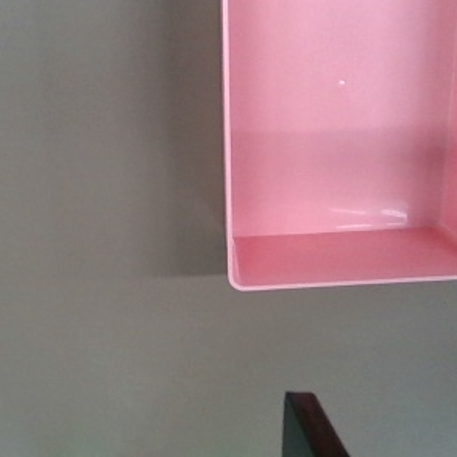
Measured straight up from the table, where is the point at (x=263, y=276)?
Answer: 8.6 centimetres.
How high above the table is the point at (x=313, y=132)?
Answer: 0.0 centimetres.
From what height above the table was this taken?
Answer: 57.5 centimetres.
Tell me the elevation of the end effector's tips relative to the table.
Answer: 43.5 centimetres.
